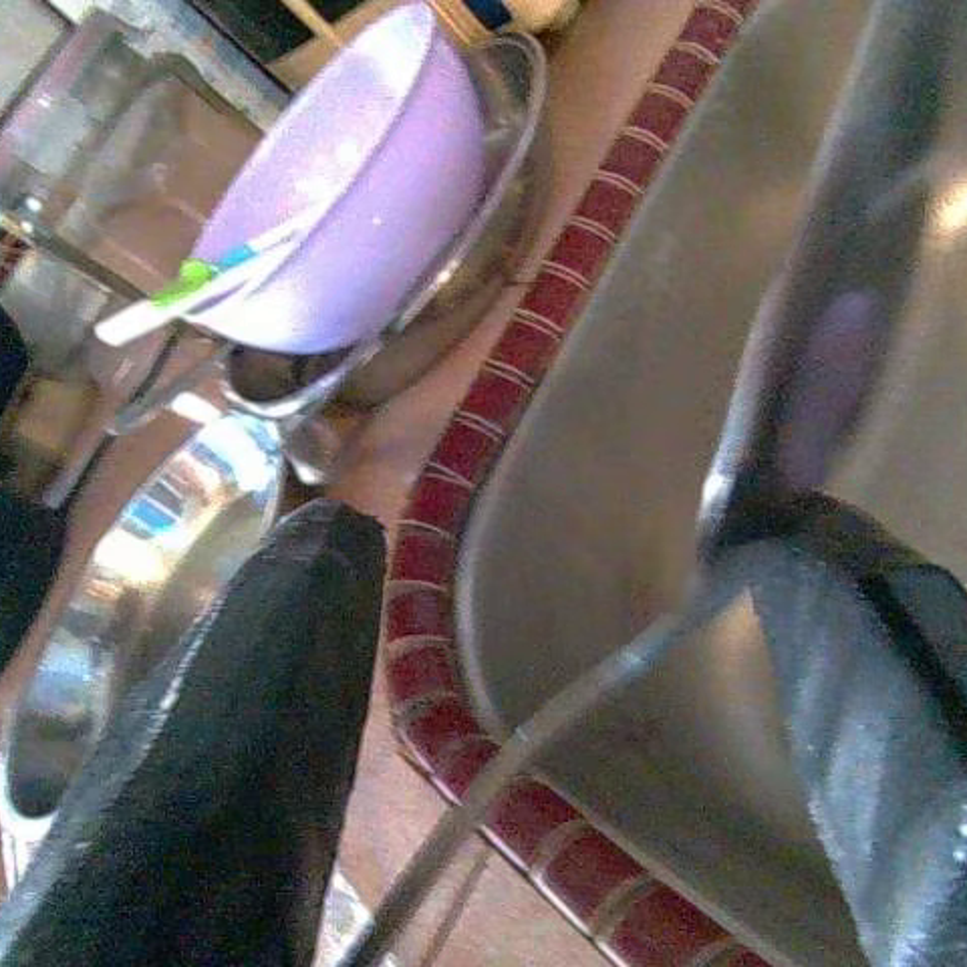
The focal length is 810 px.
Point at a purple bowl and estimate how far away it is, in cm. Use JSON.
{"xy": [377, 146], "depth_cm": 24.2}
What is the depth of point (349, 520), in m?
0.094
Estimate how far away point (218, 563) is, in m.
0.321
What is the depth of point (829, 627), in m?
0.079
